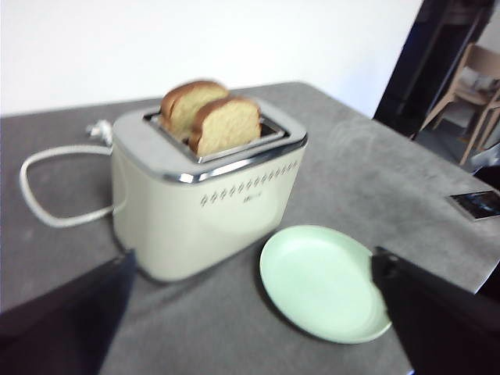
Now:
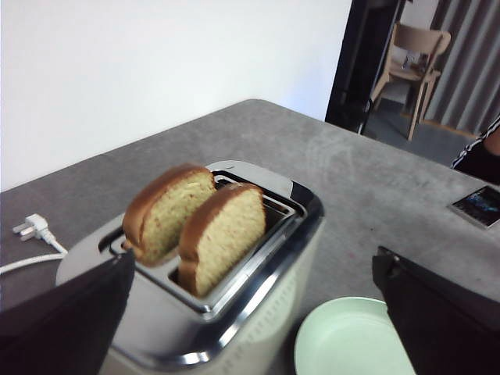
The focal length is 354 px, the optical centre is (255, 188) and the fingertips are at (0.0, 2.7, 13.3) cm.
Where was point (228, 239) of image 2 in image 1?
[226, 131]
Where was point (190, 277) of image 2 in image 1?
[195, 144]
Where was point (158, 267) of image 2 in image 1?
[177, 135]
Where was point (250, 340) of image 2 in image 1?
[223, 193]
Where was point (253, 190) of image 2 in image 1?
[253, 104]
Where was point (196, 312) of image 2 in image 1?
[192, 160]
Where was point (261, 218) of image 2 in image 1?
[255, 129]
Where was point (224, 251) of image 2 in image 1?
[222, 139]
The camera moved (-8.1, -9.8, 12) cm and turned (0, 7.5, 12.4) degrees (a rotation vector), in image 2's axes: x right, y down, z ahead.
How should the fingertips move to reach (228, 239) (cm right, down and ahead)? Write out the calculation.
Match in image 1: (226, 131)
Lens distortion: small
Corrected for the turn = (226, 131) rotated by (0, -7.5, -12.4) degrees = (167, 143)
Disparity in y = 143 - 239 = -96 px
Pixels from centre = 143 - 188 = -45 px
Depth = (focal length · move down - pixels from centre · move ahead) / disparity = (354 · (-9.8) - (-45) · 12) / (-96) = (-3469.2 - (-540)) / (-96) = -2929.2 / (-96) = 30.5 cm
Right of the camera = (x - centre x) · depth / focal length = (228 - 255) · 30.5 / 354 = -2.3 cm
Down from the camera = (y - centre y) · depth / focal length = (239 - 188) · 30.5 / 354 = 4.4 cm
Offset = (right, down, depth) - fingertips = (-2.3, 4.4, 30.5) - (0.0, 2.7, 13.3) = (-2.3, 1.7, 17.2) cm
Is that point where the fingertips would close? no
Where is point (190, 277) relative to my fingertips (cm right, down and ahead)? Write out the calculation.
Match in image 1: (195, 144)
Lens distortion: small
Corrected for the turn = (195, 144) rotated by (0, -7.5, -12.4) degrees = (138, 162)
Disparity in y = 162 - 277 = -115 px
Pixels from centre = 162 - 188 = -26 px
Depth = (focal length · move down - pixels from centre · move ahead) / disparity = (354 · (-9.8) - (-26) · 12) / (-115) = (-3469.2 - (-312)) / (-115) = -3157.2 / (-115) = 27.5 cm
Right of the camera = (x - centre x) · depth / focal length = (190 - 255) · 27.5 / 354 = -5.0 cm
Down from the camera = (y - centre y) · depth / focal length = (277 - 188) · 27.5 / 354 = 6.9 cm
Offset = (right, down, depth) - fingertips = (-5.0, 6.9, 27.5) - (0.0, 2.7, 13.3) = (-5.0, 4.2, 14.2) cm
Is that point where the fingertips would close? no
